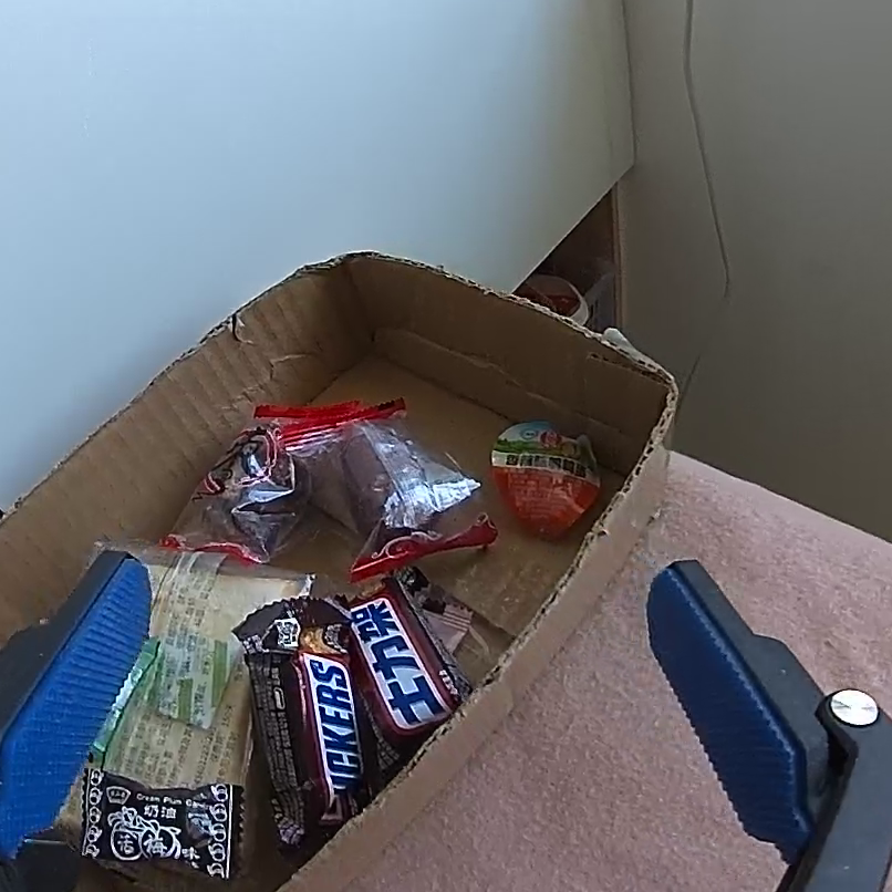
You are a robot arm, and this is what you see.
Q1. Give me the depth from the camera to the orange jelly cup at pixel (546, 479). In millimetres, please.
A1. ~231 millimetres

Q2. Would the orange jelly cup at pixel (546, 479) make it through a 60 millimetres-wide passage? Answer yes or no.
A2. yes

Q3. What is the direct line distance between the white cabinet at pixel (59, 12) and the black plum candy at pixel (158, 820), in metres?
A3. ~0.281 metres

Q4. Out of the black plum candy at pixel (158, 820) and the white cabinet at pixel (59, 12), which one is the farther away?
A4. the white cabinet

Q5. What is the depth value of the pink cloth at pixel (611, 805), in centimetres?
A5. ~16.7 centimetres

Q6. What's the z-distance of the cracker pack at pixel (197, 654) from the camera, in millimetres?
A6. ~190 millimetres

